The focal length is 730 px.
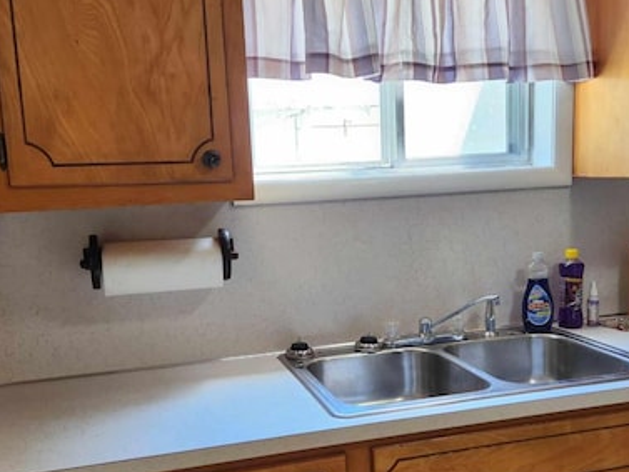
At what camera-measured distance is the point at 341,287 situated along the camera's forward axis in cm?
196

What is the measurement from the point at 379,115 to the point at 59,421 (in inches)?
44.8

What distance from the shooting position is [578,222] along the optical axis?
2.12 meters

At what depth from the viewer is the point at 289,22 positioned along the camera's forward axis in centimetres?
180

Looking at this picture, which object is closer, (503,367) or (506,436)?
(506,436)

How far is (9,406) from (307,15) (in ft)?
3.72

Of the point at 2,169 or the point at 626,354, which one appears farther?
the point at 626,354

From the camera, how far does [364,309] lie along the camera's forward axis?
6.51 feet

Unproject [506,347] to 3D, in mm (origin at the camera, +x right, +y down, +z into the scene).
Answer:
(532, 309, 1996)

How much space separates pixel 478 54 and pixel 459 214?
0.43m

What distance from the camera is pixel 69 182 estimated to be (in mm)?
1459

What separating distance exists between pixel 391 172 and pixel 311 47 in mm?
408

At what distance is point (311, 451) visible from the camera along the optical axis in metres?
1.39

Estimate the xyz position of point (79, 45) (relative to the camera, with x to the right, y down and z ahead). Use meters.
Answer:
(-0.44, -0.36, 1.44)

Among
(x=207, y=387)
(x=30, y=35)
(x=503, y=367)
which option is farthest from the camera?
(x=503, y=367)

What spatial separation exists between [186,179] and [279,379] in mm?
520

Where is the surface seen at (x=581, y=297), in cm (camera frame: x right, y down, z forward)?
(77, 18, 207)

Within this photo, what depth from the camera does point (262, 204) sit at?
188 cm

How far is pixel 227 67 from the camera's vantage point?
151 cm

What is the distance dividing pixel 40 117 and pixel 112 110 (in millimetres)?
131

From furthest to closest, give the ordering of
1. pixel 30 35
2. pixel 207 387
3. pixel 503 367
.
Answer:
pixel 503 367, pixel 207 387, pixel 30 35

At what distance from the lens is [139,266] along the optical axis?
170 centimetres

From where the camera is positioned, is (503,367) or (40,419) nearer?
(40,419)
